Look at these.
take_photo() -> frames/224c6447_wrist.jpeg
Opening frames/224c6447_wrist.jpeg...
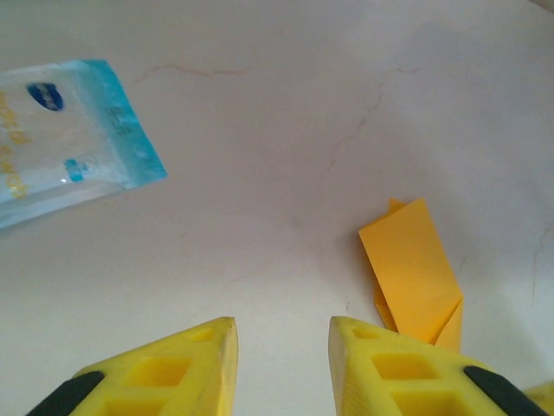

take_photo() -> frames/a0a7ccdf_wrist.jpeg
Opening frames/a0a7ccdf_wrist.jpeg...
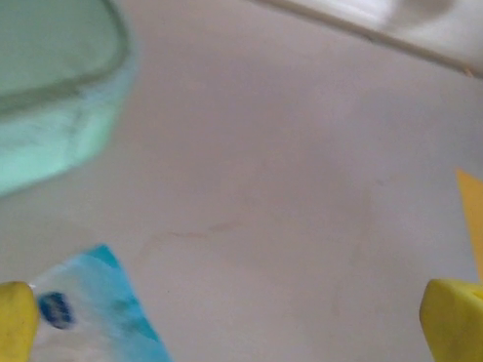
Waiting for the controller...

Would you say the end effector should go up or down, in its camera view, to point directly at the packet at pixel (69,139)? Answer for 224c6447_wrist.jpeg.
up
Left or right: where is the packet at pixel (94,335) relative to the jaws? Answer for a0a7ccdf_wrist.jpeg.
left
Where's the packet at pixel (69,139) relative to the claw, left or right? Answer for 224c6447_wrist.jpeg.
left
